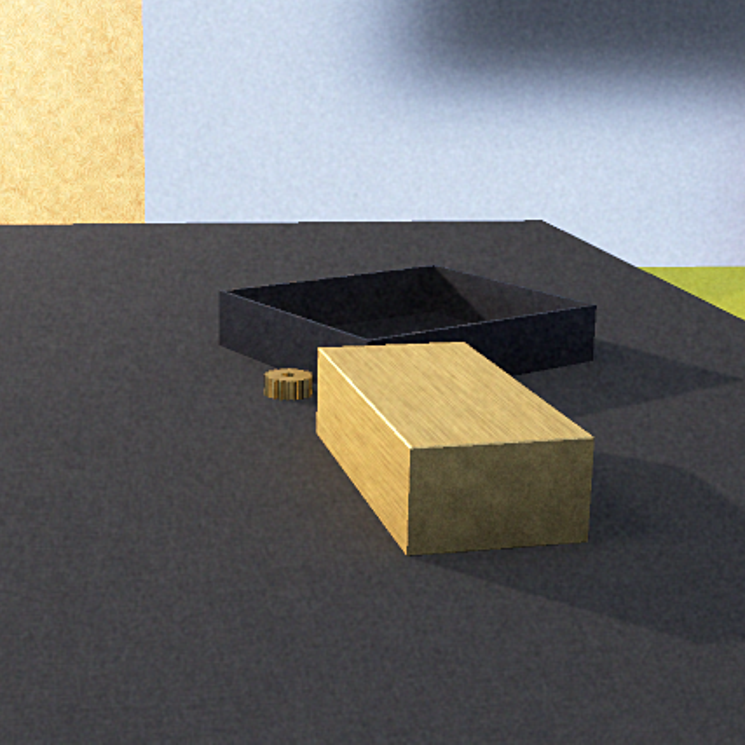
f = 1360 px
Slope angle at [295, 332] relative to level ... 90°
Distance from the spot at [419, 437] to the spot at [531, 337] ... 33 cm
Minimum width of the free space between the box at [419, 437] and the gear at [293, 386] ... 7 cm
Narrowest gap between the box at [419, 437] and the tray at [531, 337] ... 6 cm
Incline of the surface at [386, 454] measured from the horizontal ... 90°
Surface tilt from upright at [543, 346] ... 0°
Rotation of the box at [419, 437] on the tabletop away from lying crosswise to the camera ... 75°
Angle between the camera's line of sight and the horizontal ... 15°
